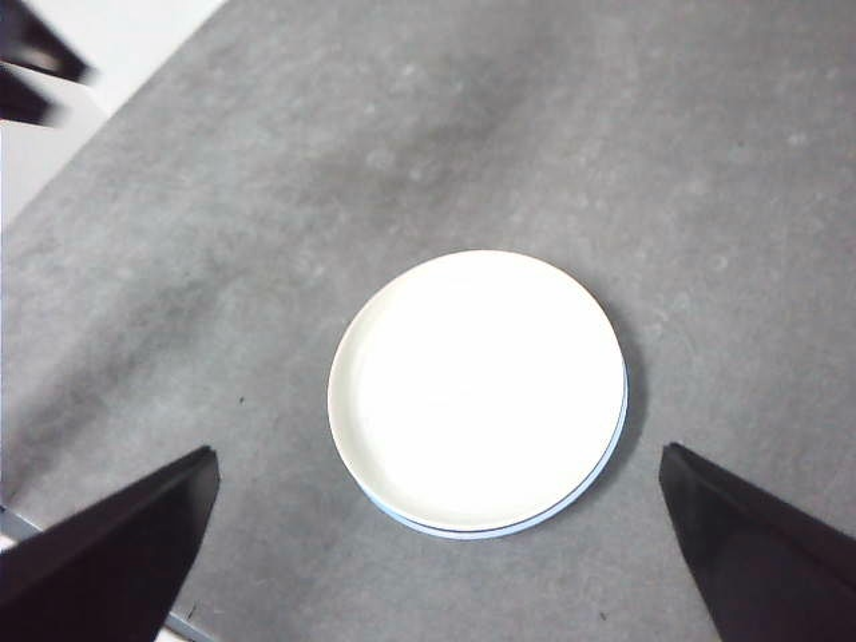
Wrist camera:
> Would moving the gripper 5 in in its pointing direction leave it still before the white plate at pixel <476, 400>? (yes/no)
yes
> Operator question: is the white plate at pixel <476, 400> on the right of the gripper? (yes/no)
yes
